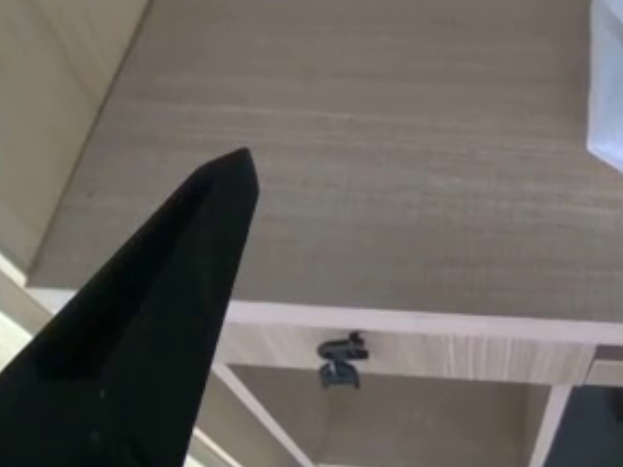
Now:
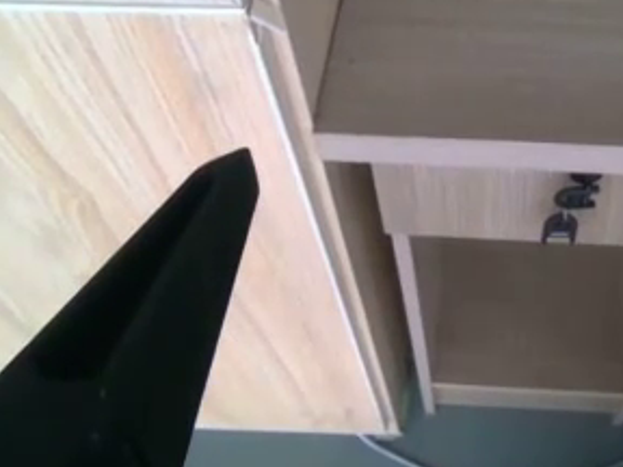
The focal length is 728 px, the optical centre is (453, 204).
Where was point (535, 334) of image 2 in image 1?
[433, 409]
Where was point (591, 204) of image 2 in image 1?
[364, 354]
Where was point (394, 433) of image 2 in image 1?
out of view
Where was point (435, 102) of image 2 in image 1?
hidden
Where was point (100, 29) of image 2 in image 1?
out of view
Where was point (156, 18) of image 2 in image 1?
out of view
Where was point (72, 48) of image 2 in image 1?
out of view
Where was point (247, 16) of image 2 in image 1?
out of view
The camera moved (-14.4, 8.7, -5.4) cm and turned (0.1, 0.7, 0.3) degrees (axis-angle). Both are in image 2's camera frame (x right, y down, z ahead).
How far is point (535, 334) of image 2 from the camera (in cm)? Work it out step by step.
Match in image 1: (433, 409)
Lens distortion: small
Without the rotation = (433, 409) rotated by (-0.1, -0.7, -0.3) degrees = (425, 411)
Disparity in x = 425 - 535 = -110 px
Pixels from centre = 425 - 453 = -28 px
Depth = (focal length × move right - pixels from centre × move ahead) / disparity = (728 × (-14.4) - (-28) × (-5.4)) / (-110) = (-10483.2 - 151.2) / (-110) = -10634.4 / (-110) = 96.7 cm
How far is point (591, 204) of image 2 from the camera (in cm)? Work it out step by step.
Match in image 1: (364, 354)
Lens distortion: small
Without the rotation = (364, 354) rotated by (-0.1, -0.7, -0.3) degrees = (356, 356)
Disparity in x = 356 - 591 = -235 px
Pixels from centre = 356 - 453 = -97 px
Depth = (focal length × move right - pixels from centre × move ahead) / disparity = (728 × (-14.4) - (-97) × (-5.4)) / (-235) = (-10483.2 - 523.8) / (-235) = -11007 / (-235) = 46.8 cm
